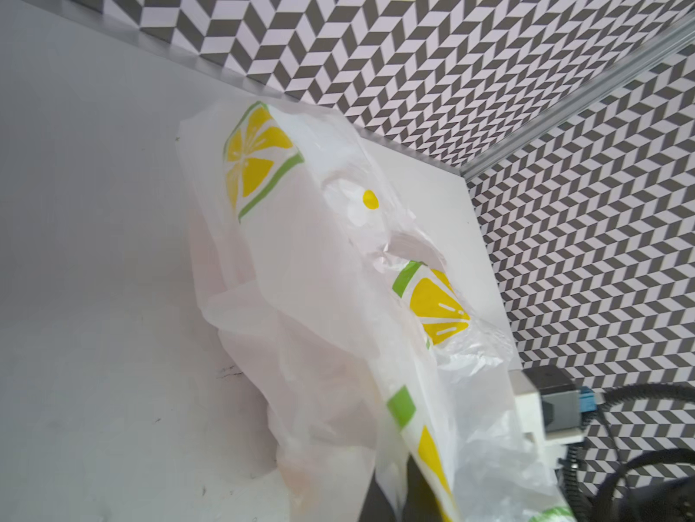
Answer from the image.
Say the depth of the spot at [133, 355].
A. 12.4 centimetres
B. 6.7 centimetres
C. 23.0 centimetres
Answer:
C
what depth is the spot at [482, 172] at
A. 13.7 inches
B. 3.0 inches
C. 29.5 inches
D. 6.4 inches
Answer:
C
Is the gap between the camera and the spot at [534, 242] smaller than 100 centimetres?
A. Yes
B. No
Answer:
A
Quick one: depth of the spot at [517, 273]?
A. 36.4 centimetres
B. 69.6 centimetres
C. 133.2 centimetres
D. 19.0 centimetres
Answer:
B
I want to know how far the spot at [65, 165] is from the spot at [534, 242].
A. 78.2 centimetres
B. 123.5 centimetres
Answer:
A
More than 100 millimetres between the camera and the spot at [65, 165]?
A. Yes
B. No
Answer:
A
